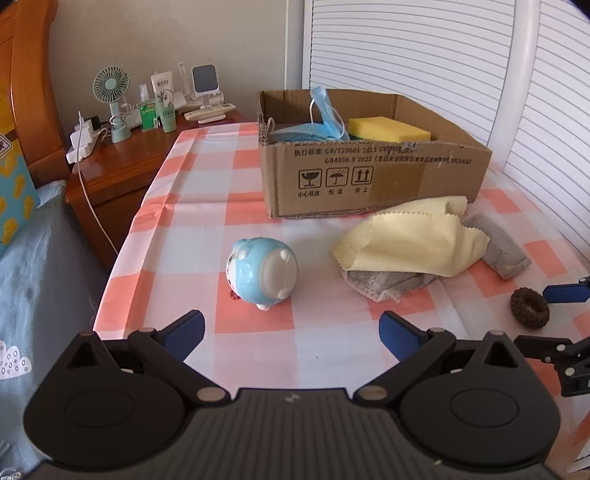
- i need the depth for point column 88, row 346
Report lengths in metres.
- 0.072 m.
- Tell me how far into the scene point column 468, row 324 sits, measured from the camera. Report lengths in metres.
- 0.175 m.
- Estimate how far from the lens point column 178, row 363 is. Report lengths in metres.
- 0.072 m.
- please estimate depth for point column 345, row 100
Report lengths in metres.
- 0.406 m.
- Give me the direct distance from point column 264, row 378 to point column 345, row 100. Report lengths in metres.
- 0.424 m.
